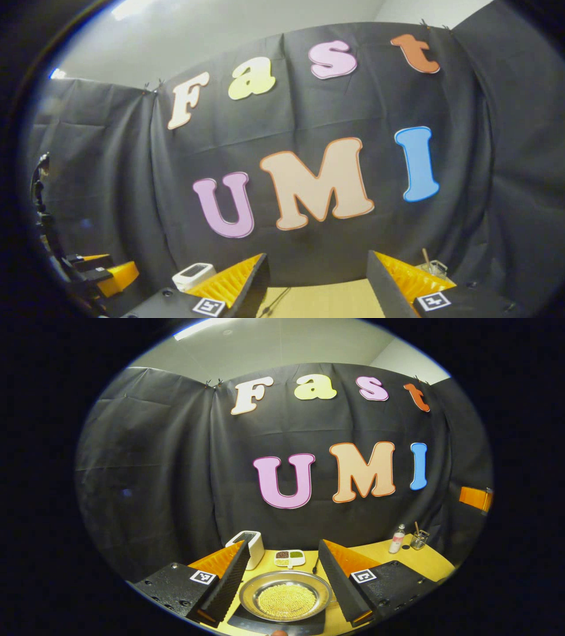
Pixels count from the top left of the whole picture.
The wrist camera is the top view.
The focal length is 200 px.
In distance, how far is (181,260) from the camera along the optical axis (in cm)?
79.8

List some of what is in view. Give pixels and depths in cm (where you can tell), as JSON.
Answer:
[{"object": "white toaster", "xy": [193, 275], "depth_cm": 62.6}, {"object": "clear glass", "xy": [432, 267]}]

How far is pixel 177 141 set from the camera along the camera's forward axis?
2.723ft

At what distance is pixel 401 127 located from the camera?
0.601 meters

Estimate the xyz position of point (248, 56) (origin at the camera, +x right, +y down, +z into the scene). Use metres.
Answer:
(-0.180, -0.543, 0.772)

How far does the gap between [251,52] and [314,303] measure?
123.2 centimetres

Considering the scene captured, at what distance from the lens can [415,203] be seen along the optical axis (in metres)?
0.586

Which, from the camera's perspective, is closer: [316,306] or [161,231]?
[316,306]

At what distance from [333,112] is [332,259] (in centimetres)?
66.0

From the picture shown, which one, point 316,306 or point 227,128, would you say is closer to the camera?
point 316,306

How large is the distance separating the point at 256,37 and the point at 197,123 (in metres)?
0.568

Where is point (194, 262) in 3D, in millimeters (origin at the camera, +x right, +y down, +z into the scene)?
(-480, 569, 775)

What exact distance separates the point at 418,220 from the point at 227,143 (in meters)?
0.841

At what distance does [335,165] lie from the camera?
66.6 cm

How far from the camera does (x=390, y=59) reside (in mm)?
600

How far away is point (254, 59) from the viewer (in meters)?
0.766

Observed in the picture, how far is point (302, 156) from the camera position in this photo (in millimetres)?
698
